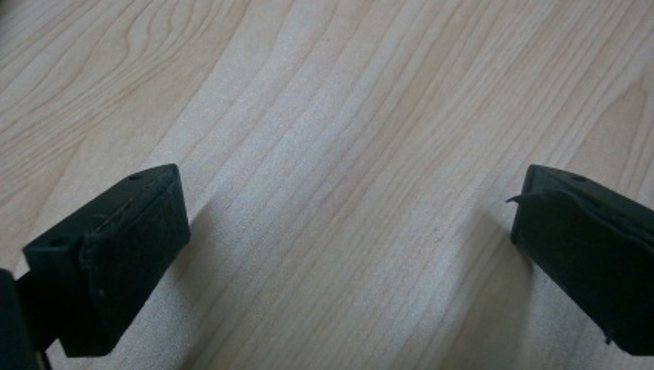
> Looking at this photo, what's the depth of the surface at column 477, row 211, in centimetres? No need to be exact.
Close to 10 cm.
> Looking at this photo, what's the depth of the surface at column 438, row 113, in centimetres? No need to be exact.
Close to 11 cm.
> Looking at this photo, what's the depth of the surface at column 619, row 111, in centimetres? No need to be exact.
Close to 11 cm.
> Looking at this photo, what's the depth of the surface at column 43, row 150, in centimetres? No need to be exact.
Close to 10 cm.
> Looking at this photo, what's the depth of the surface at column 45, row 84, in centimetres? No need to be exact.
Close to 11 cm.
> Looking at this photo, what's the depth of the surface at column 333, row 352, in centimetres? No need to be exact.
Close to 8 cm.
